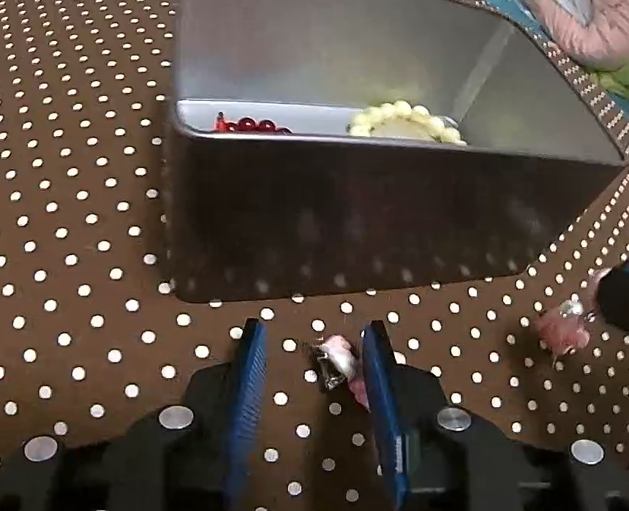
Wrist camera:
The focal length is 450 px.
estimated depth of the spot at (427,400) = 0.088m
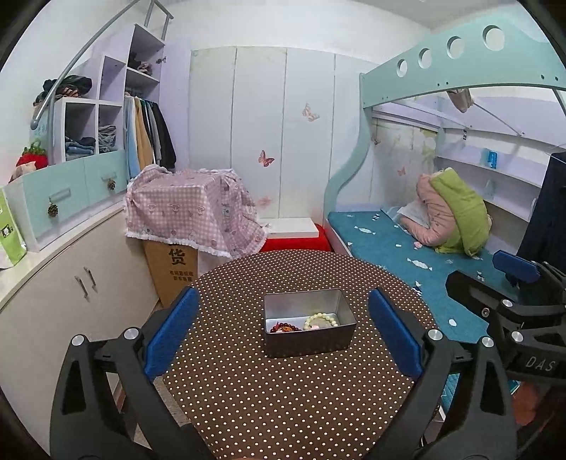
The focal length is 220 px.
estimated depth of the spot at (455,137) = 1.430m
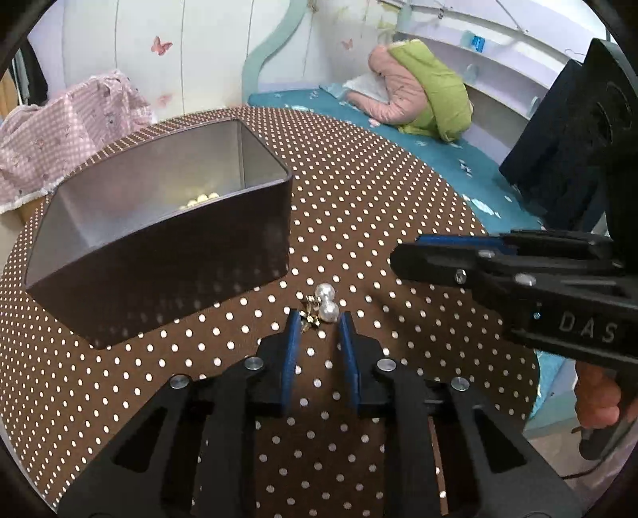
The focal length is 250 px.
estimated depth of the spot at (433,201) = 0.224m
